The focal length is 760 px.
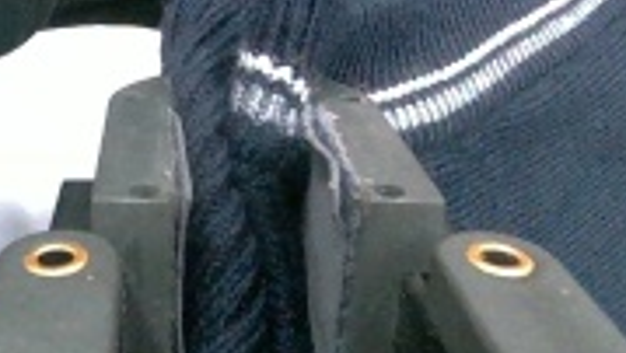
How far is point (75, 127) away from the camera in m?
0.259

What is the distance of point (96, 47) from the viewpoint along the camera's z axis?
0.942 feet

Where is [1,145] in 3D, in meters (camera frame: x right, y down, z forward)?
(-0.107, -0.010, 0.248)

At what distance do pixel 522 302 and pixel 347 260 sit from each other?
0.018m

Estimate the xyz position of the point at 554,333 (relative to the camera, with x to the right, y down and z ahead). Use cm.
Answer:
(2.0, 1.3, 6.9)

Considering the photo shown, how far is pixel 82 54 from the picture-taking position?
11.18 inches

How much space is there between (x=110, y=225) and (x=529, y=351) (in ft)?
0.134

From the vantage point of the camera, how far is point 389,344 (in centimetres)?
8.6

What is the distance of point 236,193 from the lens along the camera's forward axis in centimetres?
9.6

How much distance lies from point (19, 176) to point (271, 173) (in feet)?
0.553

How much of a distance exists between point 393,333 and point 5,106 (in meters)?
0.213

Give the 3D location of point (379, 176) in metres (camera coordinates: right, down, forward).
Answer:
(0.007, 0.000, 0.085)

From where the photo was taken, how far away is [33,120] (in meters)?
0.257

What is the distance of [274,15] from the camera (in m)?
0.108

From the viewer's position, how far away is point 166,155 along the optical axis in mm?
86

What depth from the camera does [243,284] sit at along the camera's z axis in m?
0.093
